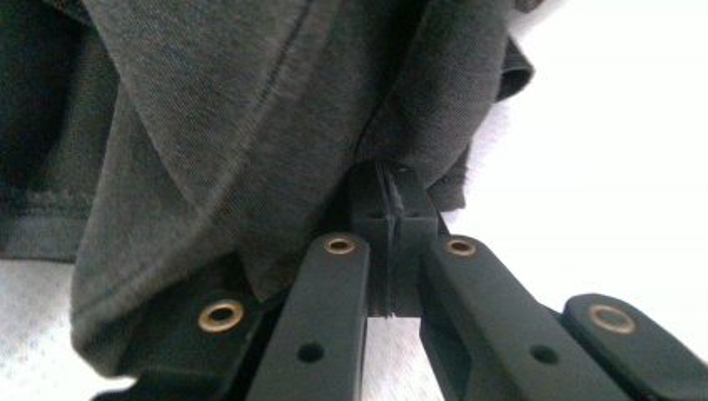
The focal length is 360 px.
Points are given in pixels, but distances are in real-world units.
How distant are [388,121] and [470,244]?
2.00 inches

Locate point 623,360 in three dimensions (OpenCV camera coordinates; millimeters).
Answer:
(37, 22, 49)

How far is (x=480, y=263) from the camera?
0.069 meters

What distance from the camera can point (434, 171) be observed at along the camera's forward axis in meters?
0.120

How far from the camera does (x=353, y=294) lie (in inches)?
2.45

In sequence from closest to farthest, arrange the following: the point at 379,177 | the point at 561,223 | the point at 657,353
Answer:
the point at 657,353 → the point at 379,177 → the point at 561,223

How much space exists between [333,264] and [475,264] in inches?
1.06

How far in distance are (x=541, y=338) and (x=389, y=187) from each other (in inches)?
2.12

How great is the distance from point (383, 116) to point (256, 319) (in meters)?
0.072

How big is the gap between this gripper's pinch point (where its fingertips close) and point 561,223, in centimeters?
8.8

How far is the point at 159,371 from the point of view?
0.050 m

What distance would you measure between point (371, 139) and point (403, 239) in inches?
1.71

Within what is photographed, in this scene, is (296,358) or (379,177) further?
(379,177)

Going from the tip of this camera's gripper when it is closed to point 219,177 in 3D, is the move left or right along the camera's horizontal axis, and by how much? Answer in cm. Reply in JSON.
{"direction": "left", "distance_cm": 3.4}

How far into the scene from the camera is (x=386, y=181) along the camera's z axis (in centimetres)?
10.1

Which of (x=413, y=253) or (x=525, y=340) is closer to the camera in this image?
(x=525, y=340)

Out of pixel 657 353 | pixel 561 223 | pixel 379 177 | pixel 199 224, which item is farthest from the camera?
pixel 561 223

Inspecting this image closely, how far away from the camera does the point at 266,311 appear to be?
0.206 ft

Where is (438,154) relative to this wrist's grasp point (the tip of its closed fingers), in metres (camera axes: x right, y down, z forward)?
(0.021, -0.010, 0.005)

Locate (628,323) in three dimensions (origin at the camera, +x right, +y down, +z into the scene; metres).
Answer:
(0.043, 0.019, 0.056)

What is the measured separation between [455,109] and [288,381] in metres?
0.081

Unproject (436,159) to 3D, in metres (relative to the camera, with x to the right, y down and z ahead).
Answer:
(0.026, -0.013, 0.115)

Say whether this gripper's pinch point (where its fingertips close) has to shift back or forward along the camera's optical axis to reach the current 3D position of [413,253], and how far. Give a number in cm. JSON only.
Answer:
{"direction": "back", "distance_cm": 2.4}

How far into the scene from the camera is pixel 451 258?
7.0 centimetres

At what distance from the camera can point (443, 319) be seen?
70mm

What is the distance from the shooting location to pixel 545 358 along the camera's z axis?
1.99 inches

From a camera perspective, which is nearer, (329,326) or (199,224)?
(329,326)
